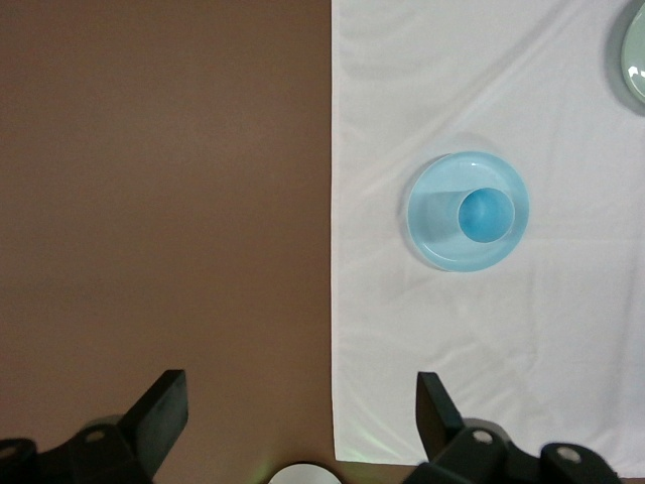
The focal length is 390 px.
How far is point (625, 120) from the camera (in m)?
0.575
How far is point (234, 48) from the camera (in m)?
0.572
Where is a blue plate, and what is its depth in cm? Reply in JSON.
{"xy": [469, 170], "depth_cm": 59.2}
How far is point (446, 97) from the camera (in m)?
0.575
